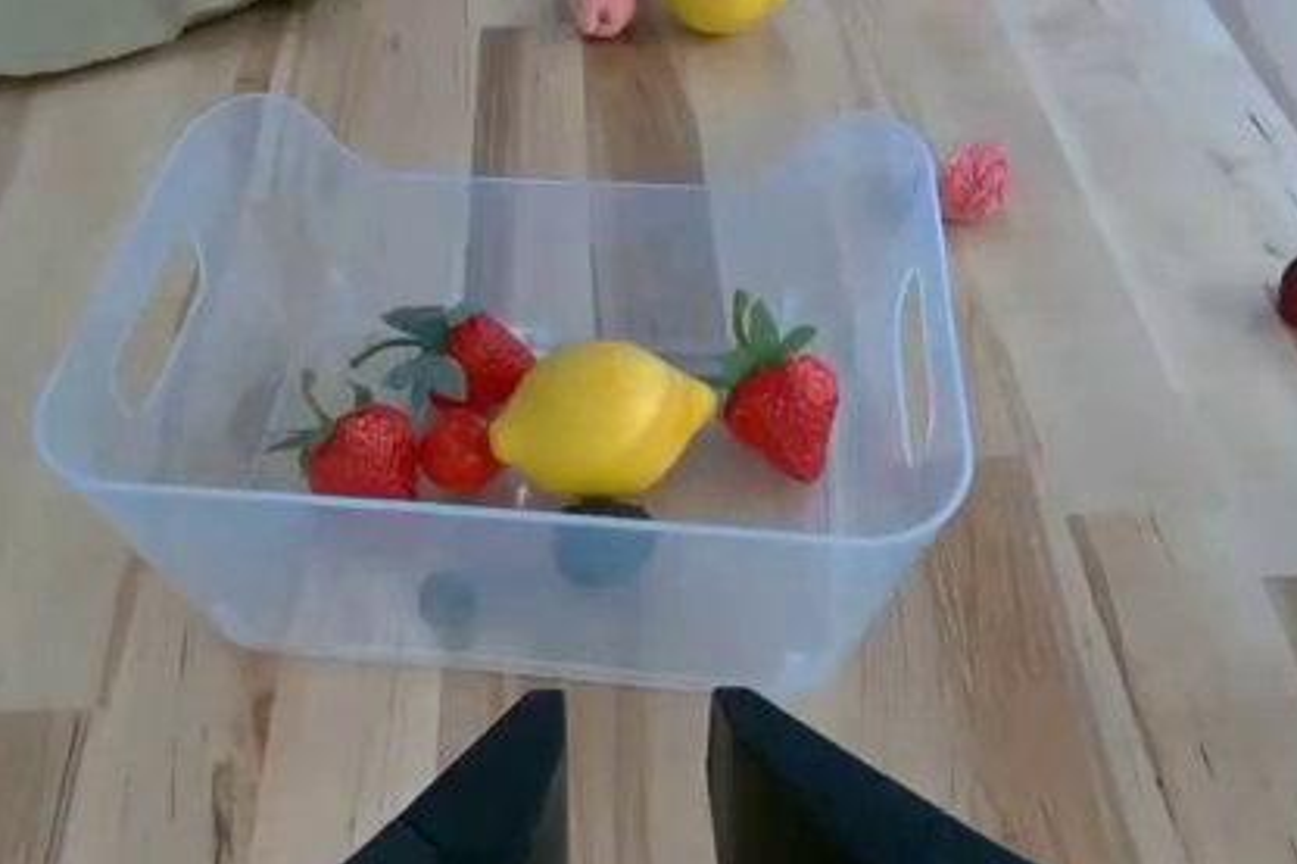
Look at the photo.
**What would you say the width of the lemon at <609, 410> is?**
About 4.6 cm.

